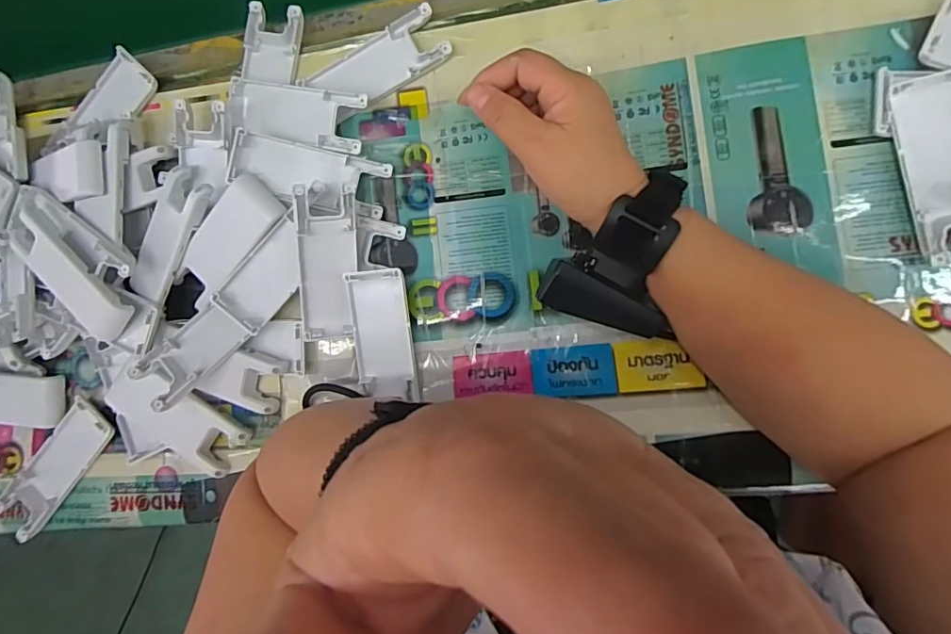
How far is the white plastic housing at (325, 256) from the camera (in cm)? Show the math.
Edge pixels: (304, 189), (315, 340)
Real size ≈ 9.9 cm
Size in the image = sqrt((315 - 304)^2 + (340 - 189)^2) = 151 px
Focal length ≈ 530 px
Depth = focal length * real size / size in the image = 530 * 9.9 / 151 = 34.7 cm
